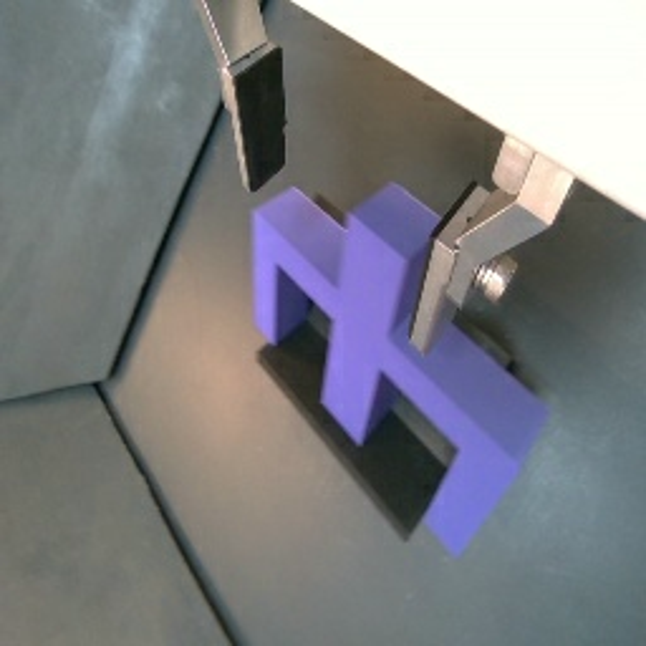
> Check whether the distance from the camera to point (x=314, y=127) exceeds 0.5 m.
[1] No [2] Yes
1
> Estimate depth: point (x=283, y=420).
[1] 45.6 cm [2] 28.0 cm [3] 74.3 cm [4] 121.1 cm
2
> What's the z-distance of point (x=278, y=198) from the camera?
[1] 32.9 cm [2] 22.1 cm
2
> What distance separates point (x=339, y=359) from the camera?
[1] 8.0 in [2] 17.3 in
1
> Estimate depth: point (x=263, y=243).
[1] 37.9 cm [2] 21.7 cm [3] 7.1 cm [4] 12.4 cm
2
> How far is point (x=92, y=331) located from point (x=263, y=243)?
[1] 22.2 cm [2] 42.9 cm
1
